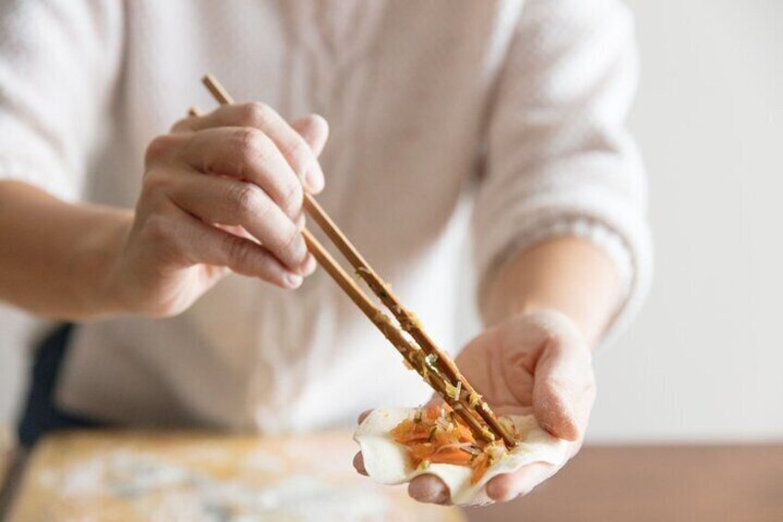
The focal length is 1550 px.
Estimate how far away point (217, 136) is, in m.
0.748
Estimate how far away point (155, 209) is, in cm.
77.1
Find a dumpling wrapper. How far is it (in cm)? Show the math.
Position in the image: (453, 476)
Edges: (363, 452), (564, 459)
Apparent size = √((564 - 363)² + (459 - 452)²) = 201 px
Real size ≈ 9.2 cm
Depth = focal length · real size / apparent size = 1550 · 9.2 / 201 = 70.9 cm
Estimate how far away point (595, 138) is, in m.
1.001
